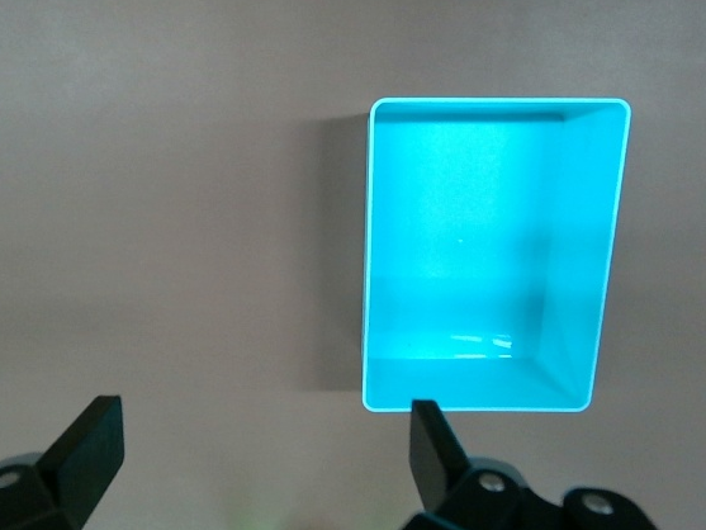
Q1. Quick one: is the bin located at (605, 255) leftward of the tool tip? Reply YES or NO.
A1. NO

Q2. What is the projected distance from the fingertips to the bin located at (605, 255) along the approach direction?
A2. 31.9 centimeters

